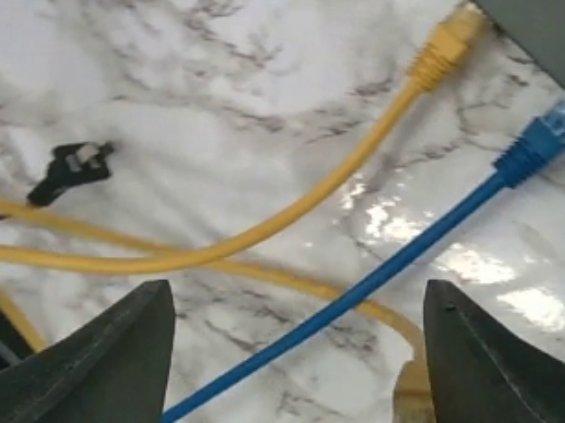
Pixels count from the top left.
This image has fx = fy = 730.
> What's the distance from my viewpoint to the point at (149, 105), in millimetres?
335 millimetres
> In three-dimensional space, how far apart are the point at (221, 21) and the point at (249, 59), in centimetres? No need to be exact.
2 centimetres
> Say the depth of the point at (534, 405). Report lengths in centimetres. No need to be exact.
8 centimetres
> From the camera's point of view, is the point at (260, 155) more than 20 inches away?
no
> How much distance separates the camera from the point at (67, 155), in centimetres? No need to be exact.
34 centimetres
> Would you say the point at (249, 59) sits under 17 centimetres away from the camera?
no
